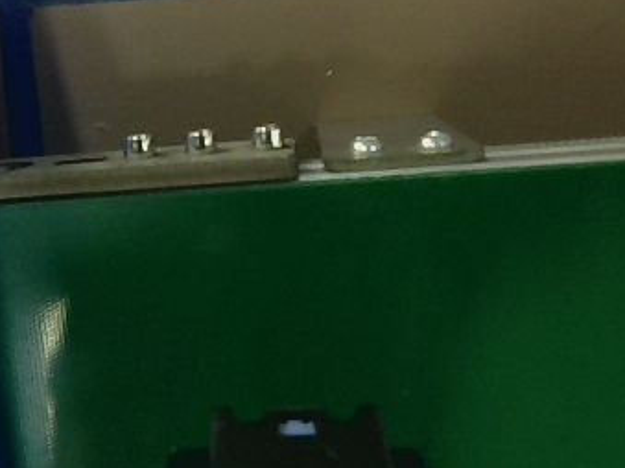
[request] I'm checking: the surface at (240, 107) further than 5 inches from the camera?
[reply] Yes
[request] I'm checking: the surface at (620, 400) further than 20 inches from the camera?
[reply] No
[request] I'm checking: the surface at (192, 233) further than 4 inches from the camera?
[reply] Yes
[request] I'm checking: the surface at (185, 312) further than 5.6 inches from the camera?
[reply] Yes
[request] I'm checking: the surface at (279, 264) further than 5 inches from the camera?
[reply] Yes
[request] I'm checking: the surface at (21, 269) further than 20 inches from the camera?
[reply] No
